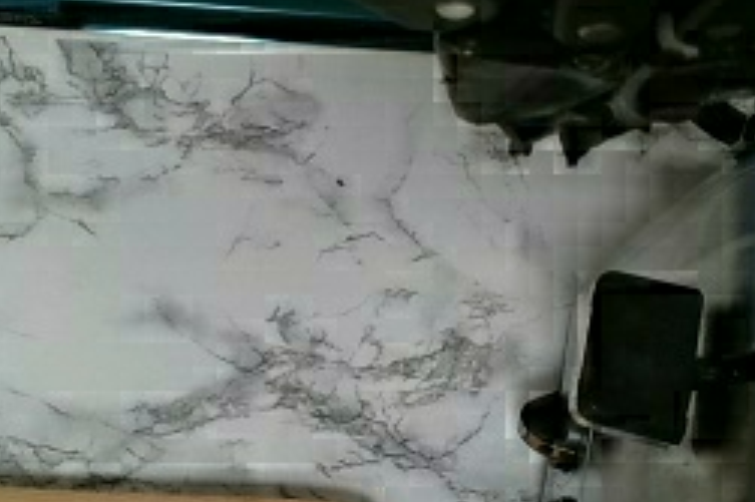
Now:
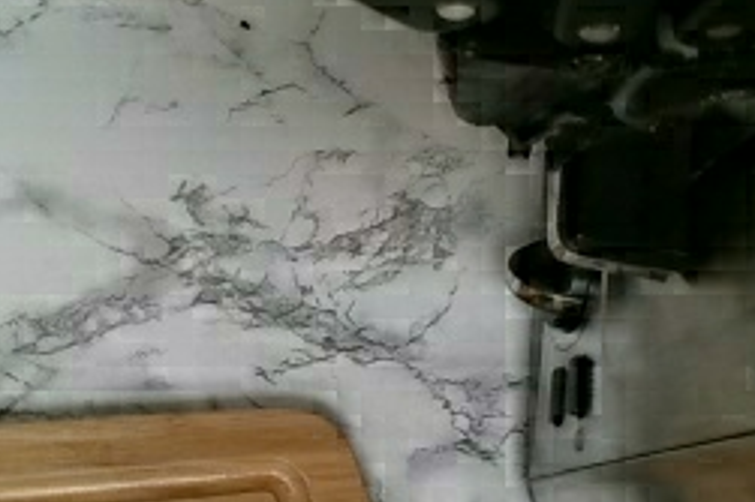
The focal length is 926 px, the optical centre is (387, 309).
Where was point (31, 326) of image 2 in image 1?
[150, 413]
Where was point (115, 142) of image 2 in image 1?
[228, 271]
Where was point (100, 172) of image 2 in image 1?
[214, 294]
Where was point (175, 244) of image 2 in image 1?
[266, 357]
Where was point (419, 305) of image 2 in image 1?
[455, 424]
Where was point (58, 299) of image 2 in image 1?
[172, 393]
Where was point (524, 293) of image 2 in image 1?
[530, 440]
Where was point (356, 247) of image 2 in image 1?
[409, 372]
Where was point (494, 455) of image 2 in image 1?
out of view
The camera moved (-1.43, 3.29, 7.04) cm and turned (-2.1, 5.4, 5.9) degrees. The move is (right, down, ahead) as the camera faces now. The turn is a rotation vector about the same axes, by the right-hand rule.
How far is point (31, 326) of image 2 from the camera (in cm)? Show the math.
Match in image 1: (150, 413)
Lens distortion: small
Corrected for the turn = (150, 413) rotated by (2.1, -5.4, -5.9) degrees = (66, 410)
Parallax in y = 410 − 326 = 84 px
Pixels from centre = 410 − 309 = 101 px
Depth = (focal length × move down − pixels from centre × move ahead) ÷ parallax = (926 × 3.29 − 101 × 7.04) ÷ 84 = (3046.54 − 711.04) ÷ 84 = 2335.5 ÷ 84 = 27.8 cm
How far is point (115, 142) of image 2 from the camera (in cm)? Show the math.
Match in image 1: (228, 271)
Lens distortion: small
Corrected for the turn = (228, 271) rotated by (2.1, -5.4, -5.9) degrees = (131, 257)
Parallax in y = 257 − 142 = 115 px
Pixels from centre = 257 − 309 = -52 px
Depth = (focal length × move down − pixels from centre × move ahead) ÷ parallax = (926 × 3.29 − (-52) × 7.04) ÷ 115 = (3046.54 − (-366.08)) ÷ 115 = 3412.62 ÷ 115 = 29.7 cm
